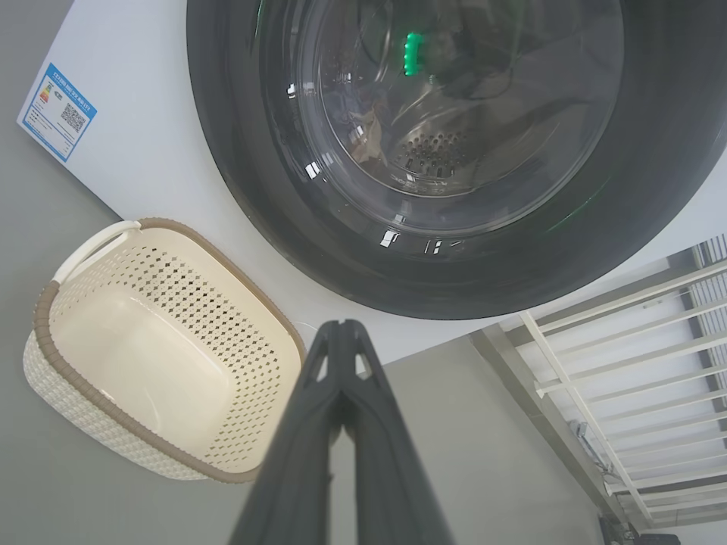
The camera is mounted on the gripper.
What's the front-to-back distance from pixel x=656, y=164 to pixel x=127, y=318, relative to the camera? A rough figure will do. Spell it out. Six inches.
Any idea how far pixel x=561, y=266 is from pixel x=261, y=275? A rough figure will do. Spell it out. Fifteen inches.
Give the depth of pixel x=369, y=245 relative to the camera. A rough figure will do. Spell it out. Seventeen inches.
How far from the camera would you say pixel x=261, y=275 is? A rough figure will do. Spell it out. Twenty-one inches.
